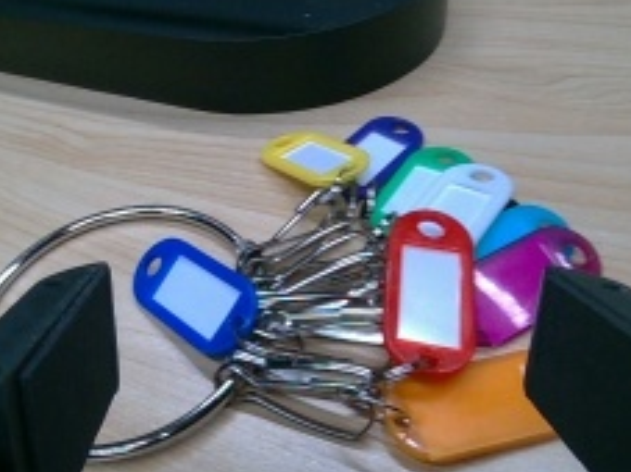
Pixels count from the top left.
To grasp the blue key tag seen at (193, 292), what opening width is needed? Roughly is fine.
2cm
